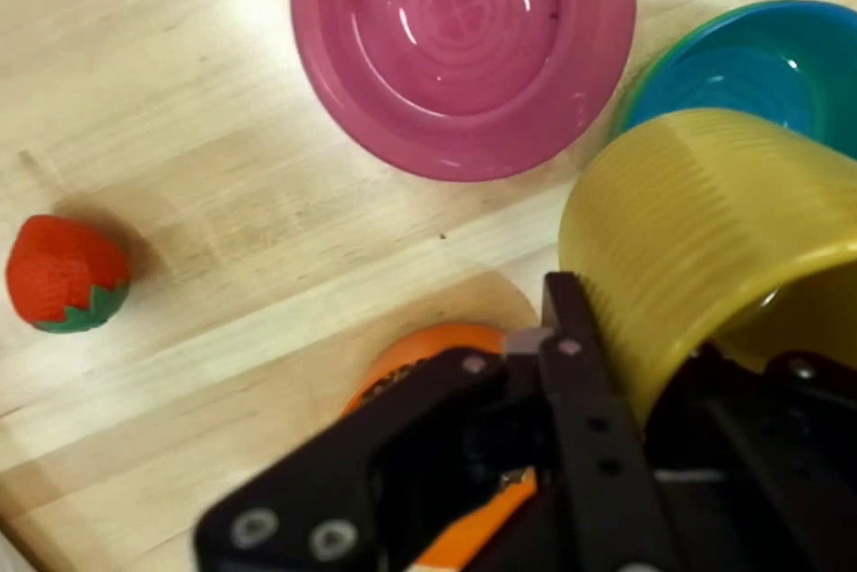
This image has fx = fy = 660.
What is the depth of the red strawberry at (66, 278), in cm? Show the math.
Physical span ≈ 4.5 cm
Opposite edges: (53, 332), (81, 222)
Apparent span = √((81 − 53)² + (332 − 222)²) = 114 px
Distance from the camera = focal length × physical span ÷ apparent span = 660 × 4.5 ÷ 114 = 26.1 cm
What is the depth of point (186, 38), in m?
0.27
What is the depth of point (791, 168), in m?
0.13
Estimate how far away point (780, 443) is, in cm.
9.3
